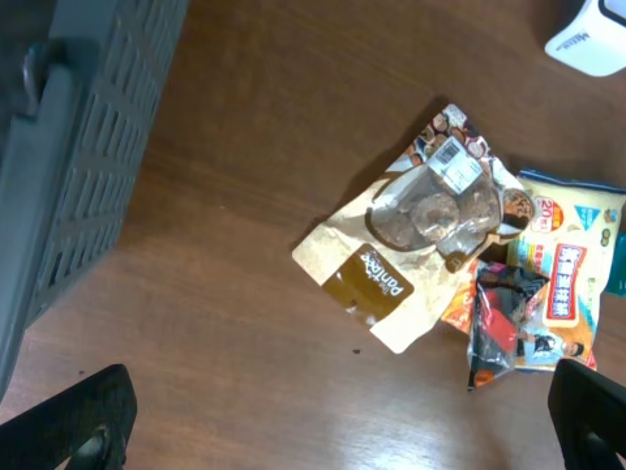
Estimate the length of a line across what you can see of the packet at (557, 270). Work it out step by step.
Actual size ≈ 21.5 cm
Edges: (538, 370), (575, 180)
Size in the image = √((575 - 538)² + (370 - 180)²) = 194 px
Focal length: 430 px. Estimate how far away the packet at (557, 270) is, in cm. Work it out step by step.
Depth = focal length × actual size / size in the image = 430 × 21.5 / 194 = 47.7 cm
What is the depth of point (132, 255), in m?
0.400
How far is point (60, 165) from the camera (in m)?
0.141
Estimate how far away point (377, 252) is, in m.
0.421
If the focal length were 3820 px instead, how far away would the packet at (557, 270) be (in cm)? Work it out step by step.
Depth = focal length × actual size / size in the image = 3820 × 21.5 / 194 = 423.4 cm
